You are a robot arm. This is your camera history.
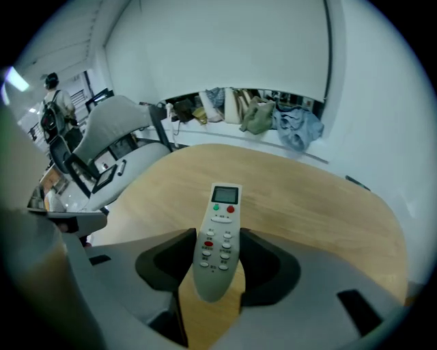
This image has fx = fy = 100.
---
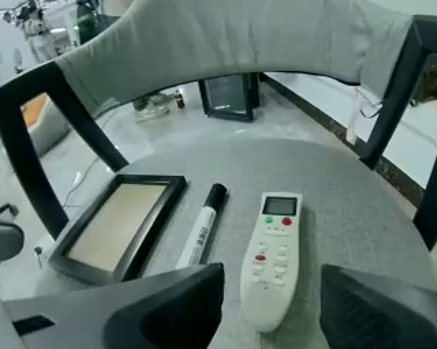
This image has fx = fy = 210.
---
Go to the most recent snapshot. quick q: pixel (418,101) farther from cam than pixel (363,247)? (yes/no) yes
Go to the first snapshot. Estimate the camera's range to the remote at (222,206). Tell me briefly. Estimated at 11.2 centimeters.
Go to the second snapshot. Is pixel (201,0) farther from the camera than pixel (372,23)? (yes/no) yes
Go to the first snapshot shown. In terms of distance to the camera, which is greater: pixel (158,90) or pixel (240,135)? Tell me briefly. Pixel (158,90) is the farther one.
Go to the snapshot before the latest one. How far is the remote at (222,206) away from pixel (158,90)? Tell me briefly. Looks like 167.4 centimeters.
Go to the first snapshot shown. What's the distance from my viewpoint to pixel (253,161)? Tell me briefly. It's roughly 28.7 centimeters from the lens.
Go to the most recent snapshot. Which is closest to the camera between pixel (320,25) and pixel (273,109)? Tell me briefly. Pixel (320,25), I think.
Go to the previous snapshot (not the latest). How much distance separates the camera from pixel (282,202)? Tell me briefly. Around 18.9 centimeters.
